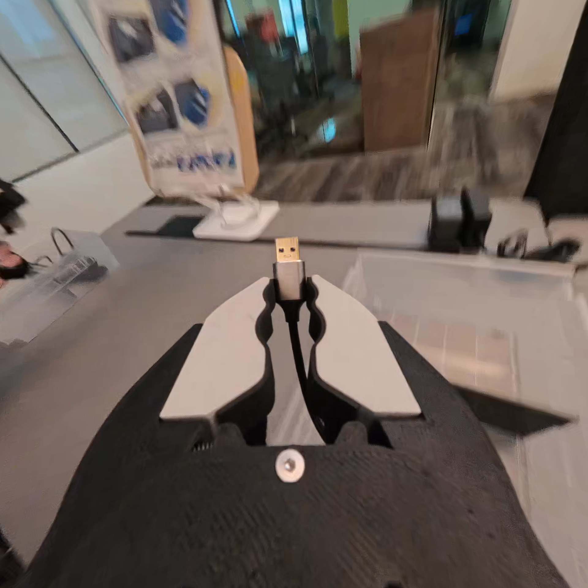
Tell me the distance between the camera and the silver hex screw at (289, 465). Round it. 5 cm
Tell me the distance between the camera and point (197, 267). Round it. 59 cm
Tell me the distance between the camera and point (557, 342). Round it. 24 cm
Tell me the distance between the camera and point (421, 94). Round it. 208 cm
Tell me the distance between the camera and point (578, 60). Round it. 44 cm
